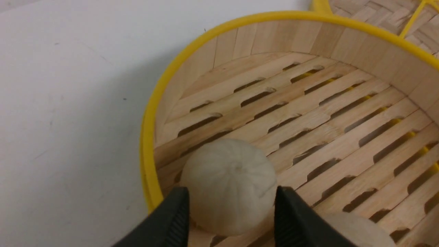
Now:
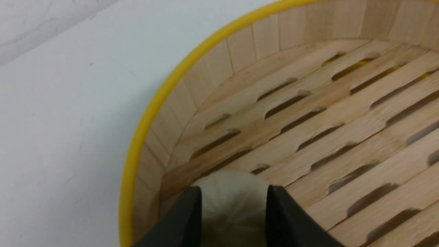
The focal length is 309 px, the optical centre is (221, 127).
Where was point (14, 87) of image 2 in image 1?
out of view
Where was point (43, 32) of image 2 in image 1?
out of view
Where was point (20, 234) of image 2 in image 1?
out of view
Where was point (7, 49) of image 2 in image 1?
out of view
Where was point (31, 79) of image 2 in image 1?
out of view
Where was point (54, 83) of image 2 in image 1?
out of view
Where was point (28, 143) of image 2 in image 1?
out of view
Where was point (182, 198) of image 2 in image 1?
on the gripper
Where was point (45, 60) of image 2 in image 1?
out of view
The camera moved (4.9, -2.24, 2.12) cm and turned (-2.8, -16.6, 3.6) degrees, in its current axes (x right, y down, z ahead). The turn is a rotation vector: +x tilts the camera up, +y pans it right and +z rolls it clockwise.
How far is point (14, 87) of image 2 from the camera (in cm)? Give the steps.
Match in image 1: out of view, so can't triangulate
Depth by eye ~ 30.8 cm
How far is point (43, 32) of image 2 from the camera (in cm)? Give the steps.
Match in image 1: out of view, so can't triangulate
Depth by eye ~ 30.4 cm
